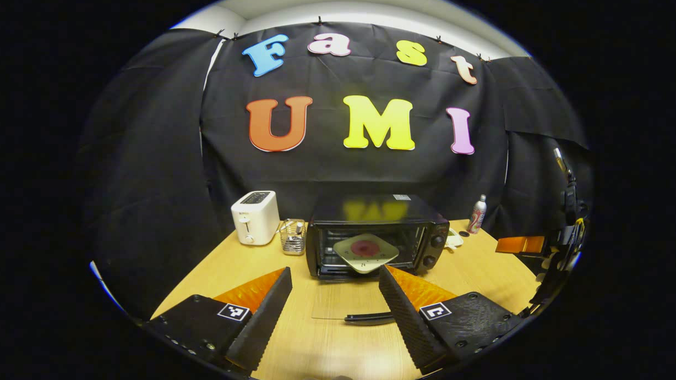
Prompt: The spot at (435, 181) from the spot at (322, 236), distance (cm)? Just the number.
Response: 64.9

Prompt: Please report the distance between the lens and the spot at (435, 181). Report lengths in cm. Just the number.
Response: 75.6

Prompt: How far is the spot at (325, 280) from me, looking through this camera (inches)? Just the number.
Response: 15.3

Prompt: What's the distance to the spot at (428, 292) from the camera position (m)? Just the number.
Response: 0.086

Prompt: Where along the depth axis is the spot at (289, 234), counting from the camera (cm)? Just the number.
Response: 54.4

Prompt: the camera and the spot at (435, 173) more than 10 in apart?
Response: Yes

